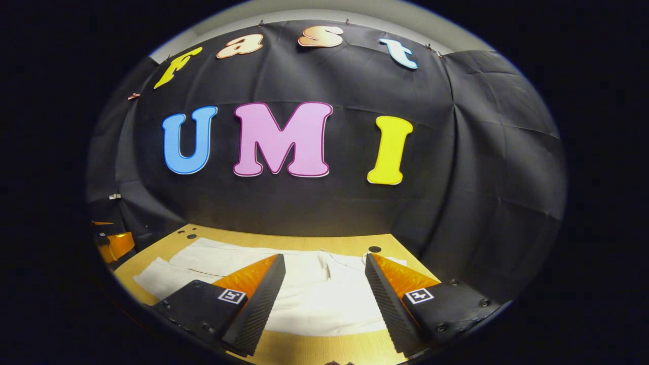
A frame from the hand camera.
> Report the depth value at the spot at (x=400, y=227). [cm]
72.4 centimetres
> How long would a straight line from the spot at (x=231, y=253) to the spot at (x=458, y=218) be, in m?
0.995 metres
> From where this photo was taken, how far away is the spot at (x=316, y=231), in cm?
66.1 centimetres
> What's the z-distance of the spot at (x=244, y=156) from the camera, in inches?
19.8 inches
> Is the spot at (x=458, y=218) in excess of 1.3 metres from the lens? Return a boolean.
false
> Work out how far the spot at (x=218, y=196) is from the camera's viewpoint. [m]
0.548 metres
